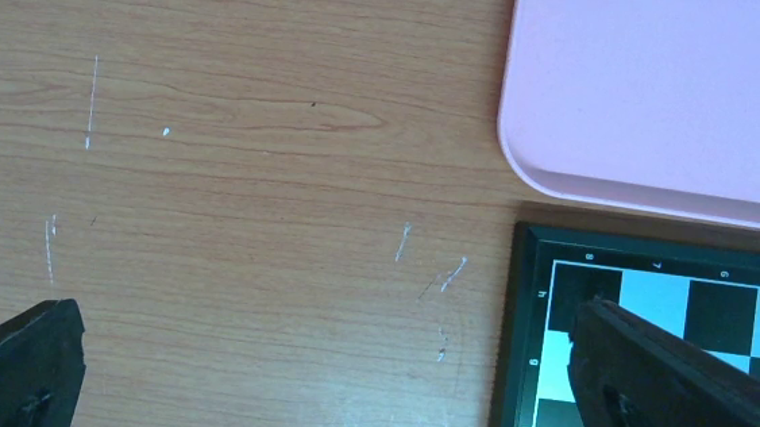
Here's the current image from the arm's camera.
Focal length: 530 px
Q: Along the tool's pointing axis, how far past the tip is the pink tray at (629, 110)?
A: 16.9 cm
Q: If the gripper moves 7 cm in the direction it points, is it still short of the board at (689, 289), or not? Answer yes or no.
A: yes
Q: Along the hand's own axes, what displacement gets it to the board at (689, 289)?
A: right by 16.8 cm; down by 9.2 cm; forward by 12.0 cm
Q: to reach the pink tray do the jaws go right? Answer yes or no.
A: yes
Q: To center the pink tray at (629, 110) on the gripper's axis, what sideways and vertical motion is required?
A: right by 14.8 cm; down by 2.2 cm
